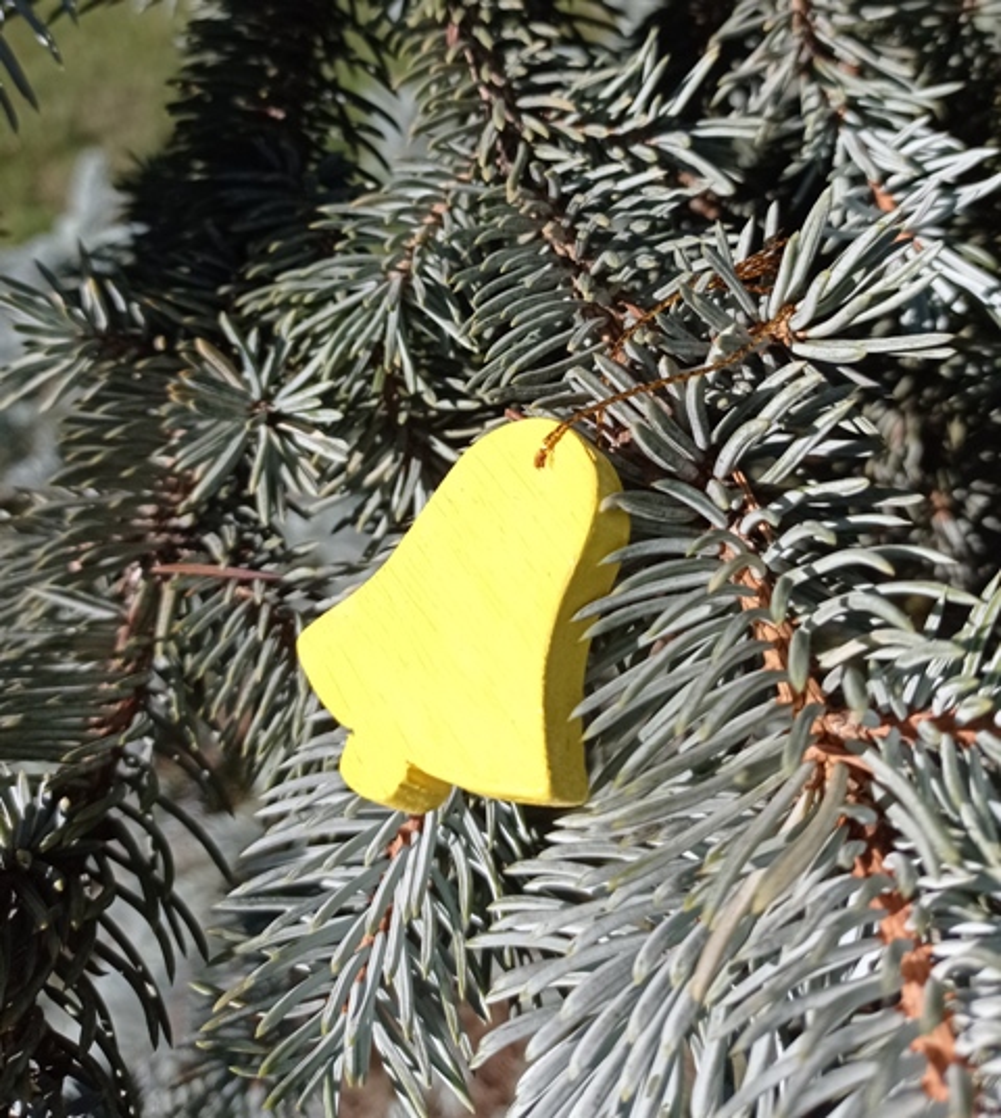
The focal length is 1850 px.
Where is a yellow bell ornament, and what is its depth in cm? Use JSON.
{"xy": [478, 628], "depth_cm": 22.4}
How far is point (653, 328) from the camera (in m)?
0.25
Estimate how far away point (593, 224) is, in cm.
26.4
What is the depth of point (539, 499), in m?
0.23
